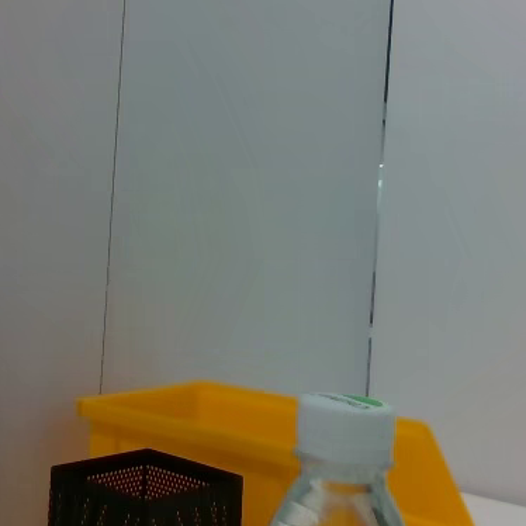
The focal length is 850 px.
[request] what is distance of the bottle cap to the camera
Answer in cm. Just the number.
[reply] 27.4
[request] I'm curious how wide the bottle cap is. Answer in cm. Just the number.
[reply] 3.0
